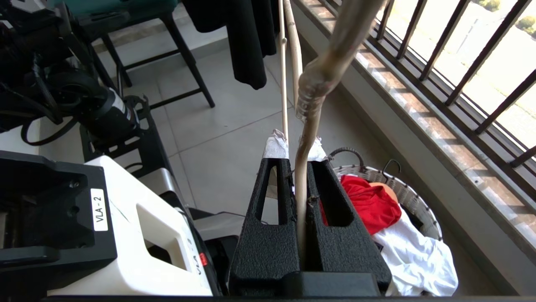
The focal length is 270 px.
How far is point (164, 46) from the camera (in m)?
1.465
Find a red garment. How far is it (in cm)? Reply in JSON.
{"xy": [377, 206], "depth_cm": 68.1}
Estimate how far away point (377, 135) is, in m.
1.180
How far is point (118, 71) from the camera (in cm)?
133.9
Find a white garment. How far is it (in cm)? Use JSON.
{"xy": [417, 256], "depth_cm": 62.2}
